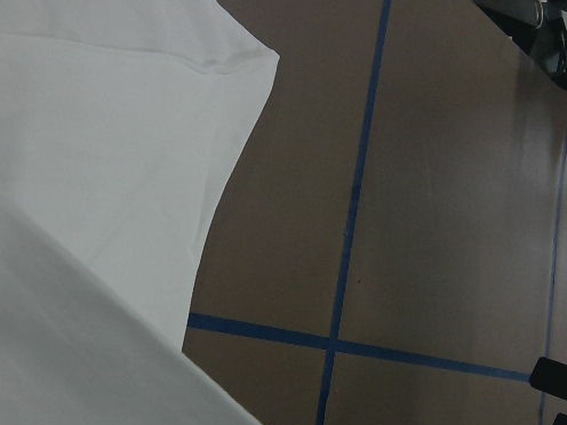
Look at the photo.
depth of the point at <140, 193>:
330 mm
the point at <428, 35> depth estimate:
553 mm
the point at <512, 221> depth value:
651 mm
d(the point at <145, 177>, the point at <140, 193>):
11 mm
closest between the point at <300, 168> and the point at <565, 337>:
the point at <300, 168>
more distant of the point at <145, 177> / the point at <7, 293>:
the point at <145, 177>
